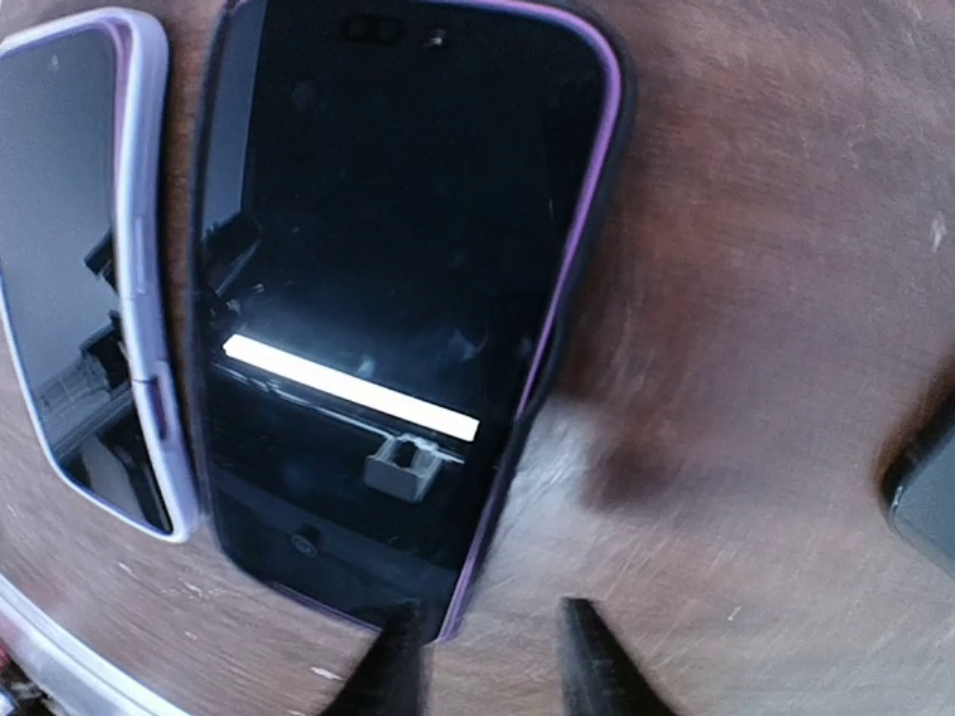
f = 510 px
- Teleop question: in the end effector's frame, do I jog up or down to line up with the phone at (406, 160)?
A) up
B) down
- A
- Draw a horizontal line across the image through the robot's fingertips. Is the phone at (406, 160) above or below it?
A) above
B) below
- A
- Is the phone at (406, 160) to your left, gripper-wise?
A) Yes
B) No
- A
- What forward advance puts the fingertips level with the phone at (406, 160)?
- 0.017 meters
